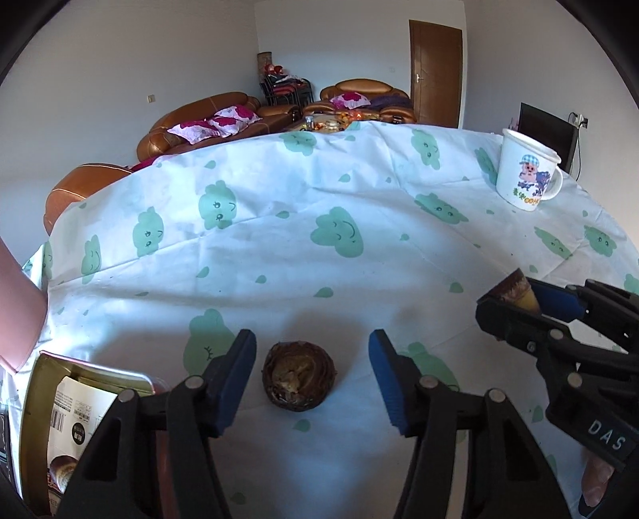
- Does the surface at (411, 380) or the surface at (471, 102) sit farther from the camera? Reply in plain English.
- the surface at (471, 102)
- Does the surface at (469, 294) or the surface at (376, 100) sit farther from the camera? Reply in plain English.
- the surface at (376, 100)
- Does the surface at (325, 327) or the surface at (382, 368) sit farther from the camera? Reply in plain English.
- the surface at (325, 327)
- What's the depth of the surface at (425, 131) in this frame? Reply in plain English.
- About 11.2 inches.
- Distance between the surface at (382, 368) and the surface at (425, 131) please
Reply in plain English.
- 13.3 inches
